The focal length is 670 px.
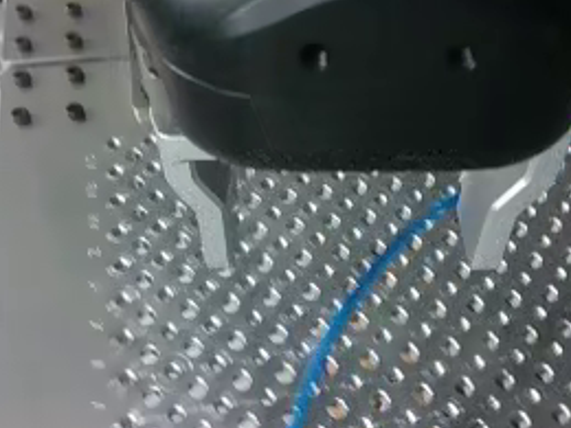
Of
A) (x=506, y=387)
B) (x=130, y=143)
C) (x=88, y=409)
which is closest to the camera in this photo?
(x=88, y=409)

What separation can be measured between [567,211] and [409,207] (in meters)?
0.09

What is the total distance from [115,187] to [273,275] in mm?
99

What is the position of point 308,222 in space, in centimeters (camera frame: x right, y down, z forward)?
(1.2, 0.5, 35.4)

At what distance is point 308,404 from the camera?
0.974ft

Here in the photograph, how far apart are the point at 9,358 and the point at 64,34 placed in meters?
0.22

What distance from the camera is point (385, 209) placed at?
1.187ft

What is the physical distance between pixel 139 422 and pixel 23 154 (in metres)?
0.17

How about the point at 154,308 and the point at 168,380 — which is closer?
the point at 168,380

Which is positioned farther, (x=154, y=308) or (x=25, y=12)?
(x=25, y=12)

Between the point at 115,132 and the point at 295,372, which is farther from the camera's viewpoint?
the point at 115,132

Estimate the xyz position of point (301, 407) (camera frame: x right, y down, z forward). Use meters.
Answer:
(0.007, 0.085, 0.294)

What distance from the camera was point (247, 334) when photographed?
315 mm

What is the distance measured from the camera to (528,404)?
30.2cm

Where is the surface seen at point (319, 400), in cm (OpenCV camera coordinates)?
(1.5, 8.4, 29.9)

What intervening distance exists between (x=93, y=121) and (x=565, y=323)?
27.7 centimetres

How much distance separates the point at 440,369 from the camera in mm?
312

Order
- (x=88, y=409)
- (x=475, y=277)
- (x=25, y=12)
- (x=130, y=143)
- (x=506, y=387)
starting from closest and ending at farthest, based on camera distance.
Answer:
(x=88, y=409) → (x=506, y=387) → (x=475, y=277) → (x=130, y=143) → (x=25, y=12)

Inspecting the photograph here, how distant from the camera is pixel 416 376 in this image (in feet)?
1.01

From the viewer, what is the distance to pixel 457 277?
340mm

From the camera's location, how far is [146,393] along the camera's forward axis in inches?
11.72

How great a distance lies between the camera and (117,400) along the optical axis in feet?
0.96

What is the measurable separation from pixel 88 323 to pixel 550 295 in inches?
9.05
